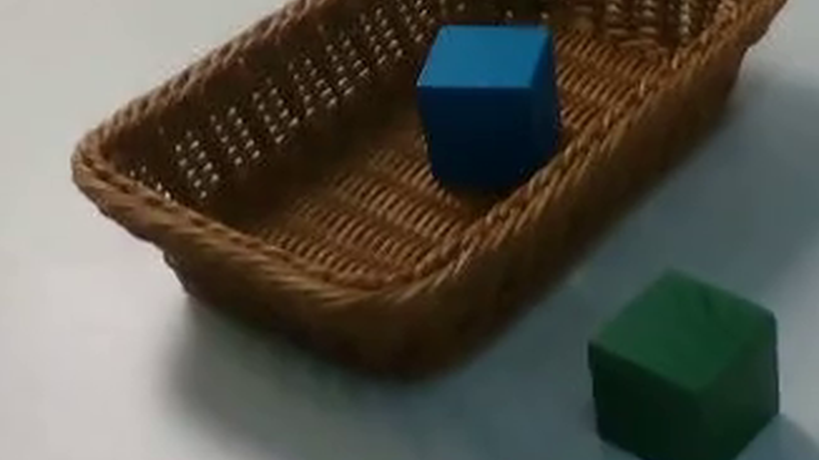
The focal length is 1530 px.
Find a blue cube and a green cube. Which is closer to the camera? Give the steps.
Blue cube: pixel (488, 99), depth ≈ 65.7 cm
Green cube: pixel (684, 363), depth ≈ 53.5 cm
Comparison: 53.5 < 65.7
Closer: green cube
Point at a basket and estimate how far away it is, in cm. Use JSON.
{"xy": [272, 169], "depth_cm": 70.5}
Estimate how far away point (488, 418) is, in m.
0.60
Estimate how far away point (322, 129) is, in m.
0.73
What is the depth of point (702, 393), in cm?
52.6
